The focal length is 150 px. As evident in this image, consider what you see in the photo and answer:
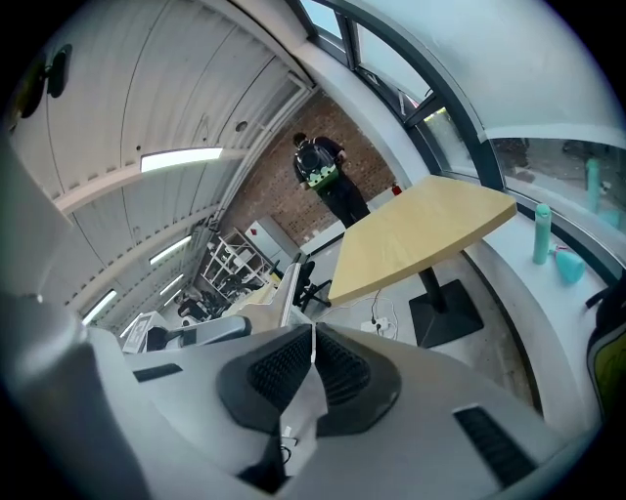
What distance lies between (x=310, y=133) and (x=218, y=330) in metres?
3.172

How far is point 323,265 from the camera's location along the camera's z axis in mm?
2727

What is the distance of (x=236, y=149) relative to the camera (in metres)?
2.483

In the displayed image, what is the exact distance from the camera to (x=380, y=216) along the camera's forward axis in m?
0.715

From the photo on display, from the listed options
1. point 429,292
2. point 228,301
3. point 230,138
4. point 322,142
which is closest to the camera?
point 429,292

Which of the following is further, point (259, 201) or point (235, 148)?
point (259, 201)

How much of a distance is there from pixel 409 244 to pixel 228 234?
457.7 cm

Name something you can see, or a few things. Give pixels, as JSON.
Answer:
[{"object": "strip", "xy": [291, 294]}]

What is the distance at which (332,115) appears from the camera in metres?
2.096

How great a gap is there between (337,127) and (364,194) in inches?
52.94

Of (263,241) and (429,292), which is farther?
(263,241)

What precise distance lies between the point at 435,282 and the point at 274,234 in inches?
120.68

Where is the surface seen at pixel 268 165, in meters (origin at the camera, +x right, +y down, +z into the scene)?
(-0.965, -1.826, 2.867)

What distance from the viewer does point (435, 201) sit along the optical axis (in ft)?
1.436

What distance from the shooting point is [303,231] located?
11.445 ft

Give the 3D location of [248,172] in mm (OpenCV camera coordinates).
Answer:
(-1487, -1798, 3034)

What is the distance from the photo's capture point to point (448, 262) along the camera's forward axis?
93.3 cm

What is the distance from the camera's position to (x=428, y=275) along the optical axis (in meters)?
0.599
